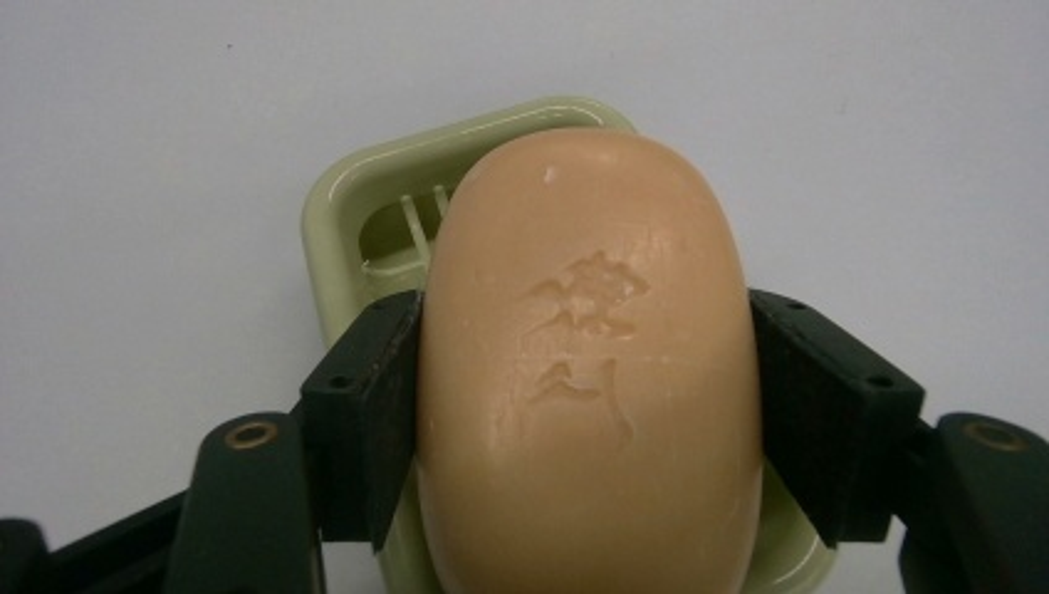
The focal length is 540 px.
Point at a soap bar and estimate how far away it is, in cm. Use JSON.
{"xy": [592, 414], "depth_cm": 7.3}
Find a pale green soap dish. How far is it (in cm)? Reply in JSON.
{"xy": [377, 204], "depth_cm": 13.3}
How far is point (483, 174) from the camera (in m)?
0.093
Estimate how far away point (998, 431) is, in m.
0.063
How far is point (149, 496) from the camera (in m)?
0.127
